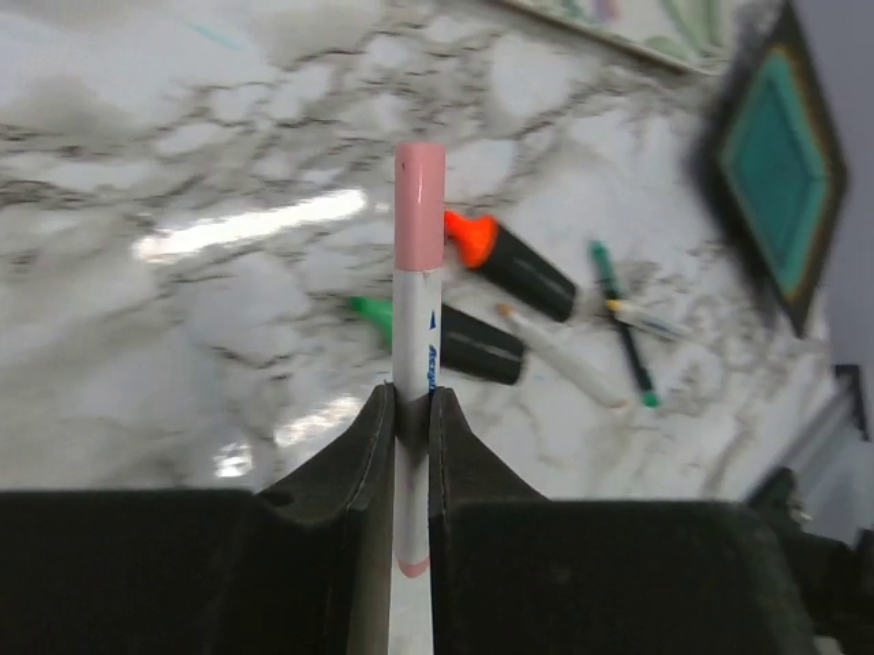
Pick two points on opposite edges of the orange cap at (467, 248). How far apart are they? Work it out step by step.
Physical size ≈ 2.0 cm
Opposite edges: (465, 264), (471, 220)
Apparent size = √((471 - 465)² + (264 - 220)²) = 44 px
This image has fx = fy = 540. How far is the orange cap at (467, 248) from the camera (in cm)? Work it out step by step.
Distance = focal length × physical size / apparent size = 540 × 2.0 / 44 = 24.5 cm
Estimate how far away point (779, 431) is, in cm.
47.5
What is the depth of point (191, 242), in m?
0.180
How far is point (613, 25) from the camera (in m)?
0.322
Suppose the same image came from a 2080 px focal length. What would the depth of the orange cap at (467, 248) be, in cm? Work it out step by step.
Distance = focal length × physical size / apparent size = 2080 × 2.0 / 44 = 94.5 cm
